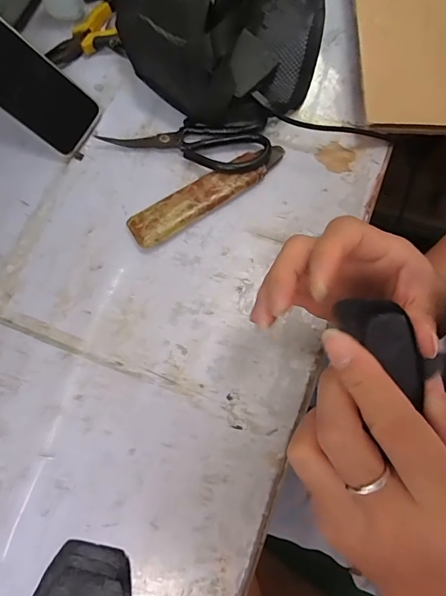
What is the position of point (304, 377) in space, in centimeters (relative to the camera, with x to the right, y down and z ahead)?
(8.1, 7.9, 39.4)

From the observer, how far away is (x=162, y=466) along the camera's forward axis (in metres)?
0.370

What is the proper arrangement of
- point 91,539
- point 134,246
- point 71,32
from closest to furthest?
point 91,539 → point 134,246 → point 71,32

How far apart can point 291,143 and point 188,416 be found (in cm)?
32.0

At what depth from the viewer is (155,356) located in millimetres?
395

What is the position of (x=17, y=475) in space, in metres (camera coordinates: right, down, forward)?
(-0.187, 0.161, 0.362)

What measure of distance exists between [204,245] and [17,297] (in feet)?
0.648

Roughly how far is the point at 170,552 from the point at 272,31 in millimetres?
585

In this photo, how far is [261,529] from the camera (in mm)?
361

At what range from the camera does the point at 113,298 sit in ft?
1.336

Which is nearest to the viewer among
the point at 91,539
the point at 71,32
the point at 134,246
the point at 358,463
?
the point at 358,463

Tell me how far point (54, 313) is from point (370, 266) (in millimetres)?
306

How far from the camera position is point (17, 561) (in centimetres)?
34.4

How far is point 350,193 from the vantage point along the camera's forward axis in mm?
448

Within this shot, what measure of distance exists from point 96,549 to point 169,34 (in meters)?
0.519

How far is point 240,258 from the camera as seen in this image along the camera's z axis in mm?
422

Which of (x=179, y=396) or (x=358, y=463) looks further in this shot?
(x=179, y=396)

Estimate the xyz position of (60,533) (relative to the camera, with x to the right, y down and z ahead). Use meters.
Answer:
(-0.144, 0.209, 0.353)

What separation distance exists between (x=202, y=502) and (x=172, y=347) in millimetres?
144

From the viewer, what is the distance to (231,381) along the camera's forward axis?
1.287 ft

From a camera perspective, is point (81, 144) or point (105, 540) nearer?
point (105, 540)

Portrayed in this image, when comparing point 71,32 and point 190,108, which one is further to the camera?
point 71,32

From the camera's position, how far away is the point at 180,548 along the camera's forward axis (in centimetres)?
35.5
